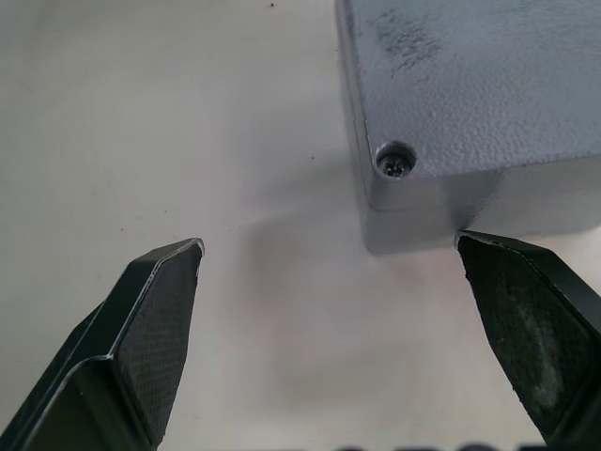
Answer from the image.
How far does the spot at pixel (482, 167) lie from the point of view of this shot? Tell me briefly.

It's about 7.3 centimetres away.

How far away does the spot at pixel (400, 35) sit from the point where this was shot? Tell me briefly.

The camera is 8.5 centimetres from the spot at pixel (400, 35).

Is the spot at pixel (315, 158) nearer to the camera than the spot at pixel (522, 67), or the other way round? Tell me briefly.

the spot at pixel (522, 67)

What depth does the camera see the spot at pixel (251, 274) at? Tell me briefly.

The spot at pixel (251, 274) sits about 12.8 centimetres away.

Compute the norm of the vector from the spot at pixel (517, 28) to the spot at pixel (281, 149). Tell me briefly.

The distance is about 8.7 centimetres.

